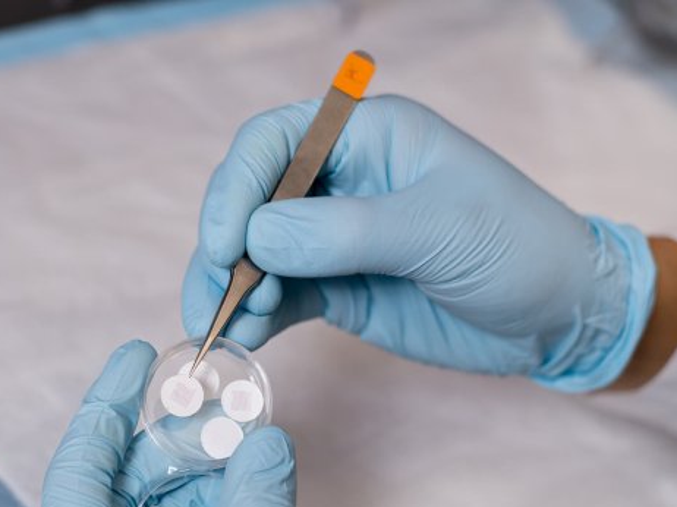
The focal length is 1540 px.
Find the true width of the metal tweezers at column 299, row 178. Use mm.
9 mm
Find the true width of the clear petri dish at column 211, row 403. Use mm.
35 mm
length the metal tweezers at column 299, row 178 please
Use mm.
114 mm
